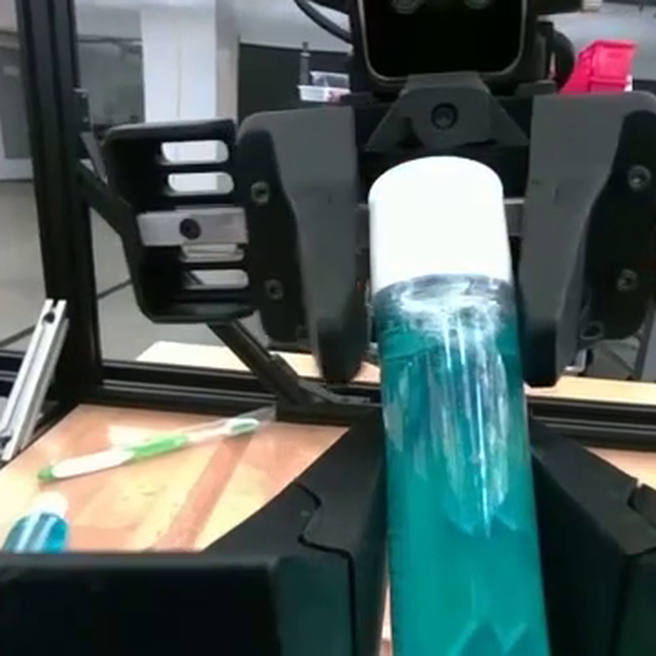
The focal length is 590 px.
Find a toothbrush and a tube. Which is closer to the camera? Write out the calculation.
Toothbrush: pixel (90, 463), depth ≈ 47.9 cm
Tube: pixel (467, 609), depth ≈ 7.1 cm
Compare the depths: 7.1 < 47.9
Closer to the camera: tube
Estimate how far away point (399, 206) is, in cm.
9.0
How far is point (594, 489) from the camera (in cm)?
7.2
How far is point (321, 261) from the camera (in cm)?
10.5
